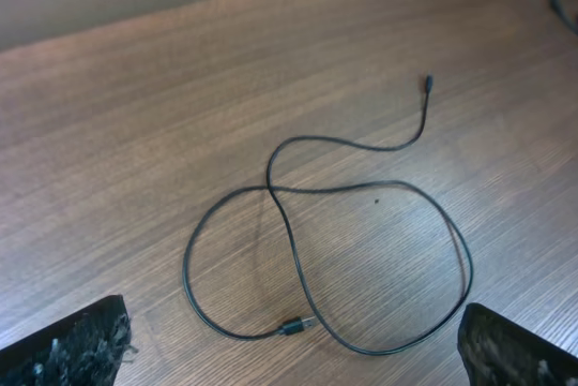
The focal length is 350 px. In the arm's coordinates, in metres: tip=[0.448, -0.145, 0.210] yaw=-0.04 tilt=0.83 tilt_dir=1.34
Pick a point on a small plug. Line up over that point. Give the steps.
Small plug: pixel (293, 326)
Where the gripper would land: (242, 320)
Offset right in the image ~ 0.044 m
Offset up in the image ~ -0.004 m
Image right, in the arm's axes = (cos(yaw), sin(yaw)) = (cos(-0.04), sin(-0.04)) = (0.999, -0.040)
Image up, in the arm's axes = (-sin(yaw), cos(yaw)) = (0.040, 0.999)
Move = offset right * image right + offset up * image up = 0.044 * (0.999, -0.040) + (-0.004) * (0.040, 0.999) = (0.044, -0.006) m
Goal = tip + move = (0.448, -0.145) + (0.044, -0.006) = (0.492, -0.151) m
Distance to move = sqrt(0.044**2 + (-0.006)**2) = 0.044 m
Lined up to begin with (within 0.02 m)? 0.044 >= 0.02, so no
